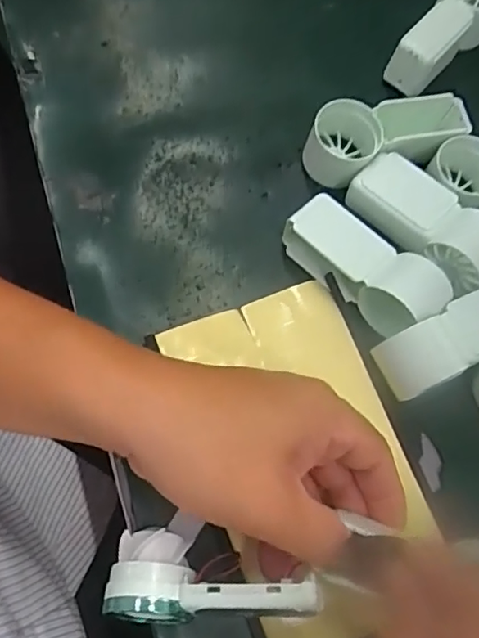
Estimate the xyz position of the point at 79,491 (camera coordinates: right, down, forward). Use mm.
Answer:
(-116, 124, 403)

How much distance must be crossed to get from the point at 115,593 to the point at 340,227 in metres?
0.212

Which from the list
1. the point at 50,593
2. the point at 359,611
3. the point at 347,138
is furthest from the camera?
the point at 347,138

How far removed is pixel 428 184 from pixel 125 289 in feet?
0.594

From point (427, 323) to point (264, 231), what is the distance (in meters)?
0.107

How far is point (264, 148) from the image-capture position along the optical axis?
35.8 centimetres

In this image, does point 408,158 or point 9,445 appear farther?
point 9,445

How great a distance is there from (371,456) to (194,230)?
0.532ft

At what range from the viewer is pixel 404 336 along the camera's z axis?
0.938 feet

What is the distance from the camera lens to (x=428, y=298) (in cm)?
29.9

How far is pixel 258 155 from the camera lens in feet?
1.170

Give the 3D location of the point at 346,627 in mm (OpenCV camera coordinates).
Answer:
(50, 145, 264)

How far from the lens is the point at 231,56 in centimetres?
38.5

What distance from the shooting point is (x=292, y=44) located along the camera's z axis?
1.312 ft

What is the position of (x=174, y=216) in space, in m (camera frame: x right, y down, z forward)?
(-0.038, -0.060, 0.335)

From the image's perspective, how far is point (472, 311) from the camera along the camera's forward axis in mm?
304

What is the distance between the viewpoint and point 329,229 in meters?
0.313

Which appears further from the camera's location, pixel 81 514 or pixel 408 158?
pixel 81 514

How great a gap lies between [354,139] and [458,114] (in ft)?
0.206

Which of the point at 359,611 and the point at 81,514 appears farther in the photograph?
the point at 81,514

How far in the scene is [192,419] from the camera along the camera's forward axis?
214 mm

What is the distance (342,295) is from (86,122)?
0.613 ft

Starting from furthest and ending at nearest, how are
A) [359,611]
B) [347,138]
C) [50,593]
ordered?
[347,138], [50,593], [359,611]
